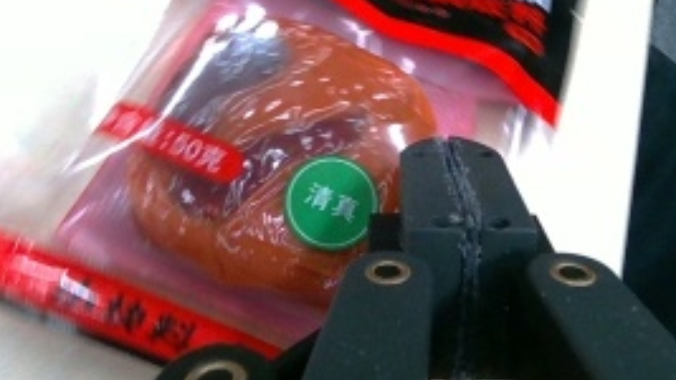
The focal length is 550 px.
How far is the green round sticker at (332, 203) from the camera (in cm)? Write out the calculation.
Physical size ≈ 1.8 cm
Edges: (332, 158), (332, 249)
Size in the image = 249 − 158 = 91 px
Distance from the camera = focal length × physical size ÷ size in the image = 550 × 1.8 ÷ 91 = 10.9 cm
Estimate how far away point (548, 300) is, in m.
0.065
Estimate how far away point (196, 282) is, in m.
0.106
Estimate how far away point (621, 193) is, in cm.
14.9
